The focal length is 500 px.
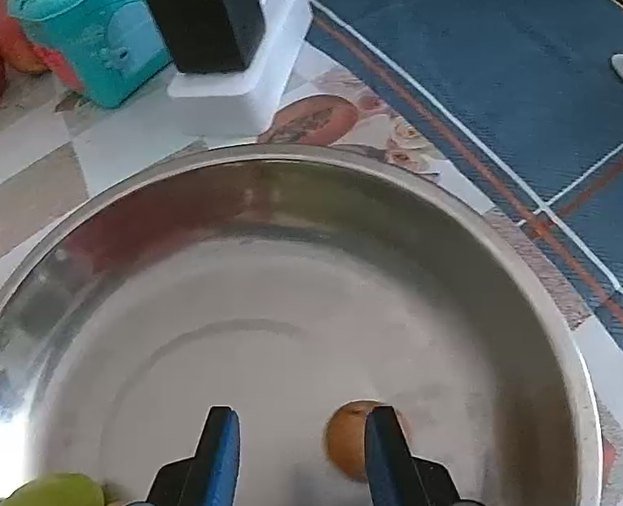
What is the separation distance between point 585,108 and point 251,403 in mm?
217

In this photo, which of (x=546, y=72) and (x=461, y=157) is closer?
(x=461, y=157)

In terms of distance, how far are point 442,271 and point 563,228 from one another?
6.6cm

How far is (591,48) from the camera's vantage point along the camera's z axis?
251 mm

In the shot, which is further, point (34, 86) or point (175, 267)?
point (34, 86)

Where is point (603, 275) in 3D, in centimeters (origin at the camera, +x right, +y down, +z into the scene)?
(11.9, 0.7, 17.8)

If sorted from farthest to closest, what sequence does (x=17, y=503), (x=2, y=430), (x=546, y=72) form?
(x=546, y=72) → (x=2, y=430) → (x=17, y=503)

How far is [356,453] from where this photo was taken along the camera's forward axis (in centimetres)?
15.2

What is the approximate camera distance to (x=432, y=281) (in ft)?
0.578

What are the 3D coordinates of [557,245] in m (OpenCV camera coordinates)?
(0.101, -0.005, 0.189)

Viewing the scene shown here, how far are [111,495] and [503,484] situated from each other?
0.142 metres

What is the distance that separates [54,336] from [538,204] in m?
0.216

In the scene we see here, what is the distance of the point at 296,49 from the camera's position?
0.274 metres

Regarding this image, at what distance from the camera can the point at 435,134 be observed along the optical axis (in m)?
0.228

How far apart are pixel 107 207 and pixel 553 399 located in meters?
0.179

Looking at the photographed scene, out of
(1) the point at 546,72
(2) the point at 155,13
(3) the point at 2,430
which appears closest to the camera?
(3) the point at 2,430

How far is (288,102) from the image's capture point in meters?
0.256

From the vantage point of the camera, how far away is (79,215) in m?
0.194

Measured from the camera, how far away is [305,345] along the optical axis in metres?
0.185

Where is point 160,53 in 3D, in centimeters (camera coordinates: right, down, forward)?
(-9.2, -12.4, 28.1)

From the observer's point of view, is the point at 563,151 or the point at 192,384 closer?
the point at 192,384

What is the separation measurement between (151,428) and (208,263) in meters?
0.071

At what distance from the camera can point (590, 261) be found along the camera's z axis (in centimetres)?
18.2
